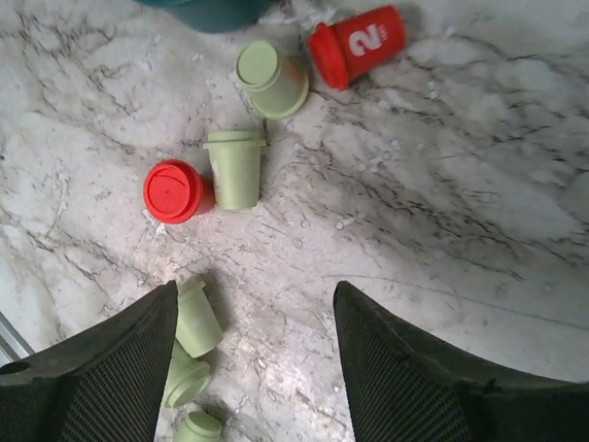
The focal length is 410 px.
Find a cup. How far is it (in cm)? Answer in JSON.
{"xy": [349, 47], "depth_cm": 20.2}
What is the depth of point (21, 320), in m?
0.320
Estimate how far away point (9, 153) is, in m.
0.314
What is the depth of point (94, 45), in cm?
28.5
